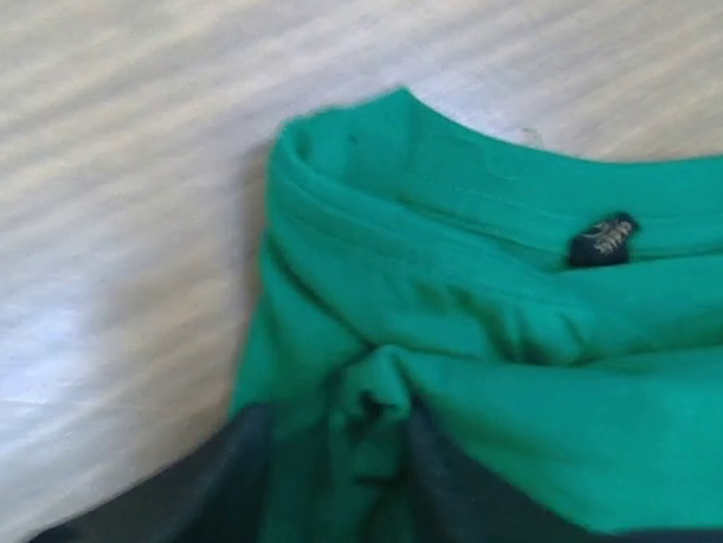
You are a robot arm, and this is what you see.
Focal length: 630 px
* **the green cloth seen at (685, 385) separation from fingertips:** 7.9 centimeters
